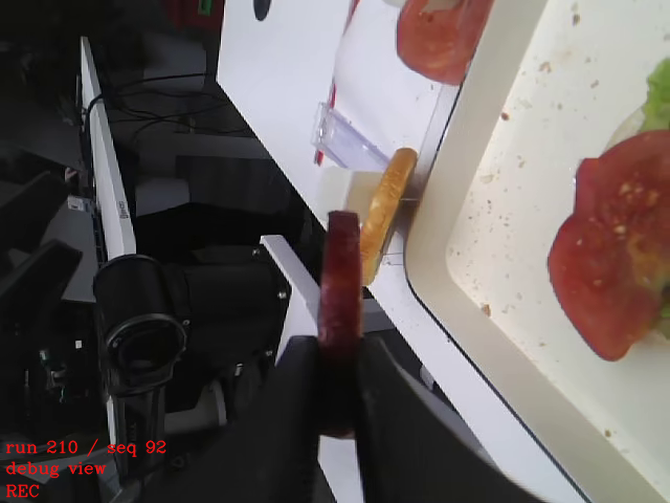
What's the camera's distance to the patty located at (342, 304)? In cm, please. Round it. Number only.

11

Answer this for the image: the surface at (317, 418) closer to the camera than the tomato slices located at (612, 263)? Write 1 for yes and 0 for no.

1

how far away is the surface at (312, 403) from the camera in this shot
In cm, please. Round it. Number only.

10

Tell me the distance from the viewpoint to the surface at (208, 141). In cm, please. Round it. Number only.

170

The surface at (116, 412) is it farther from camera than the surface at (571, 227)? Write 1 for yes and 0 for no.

1

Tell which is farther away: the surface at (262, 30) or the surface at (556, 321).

surface at (262, 30)

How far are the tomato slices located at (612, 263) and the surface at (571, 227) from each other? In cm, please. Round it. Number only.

2

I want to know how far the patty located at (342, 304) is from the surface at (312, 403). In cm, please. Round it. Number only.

2

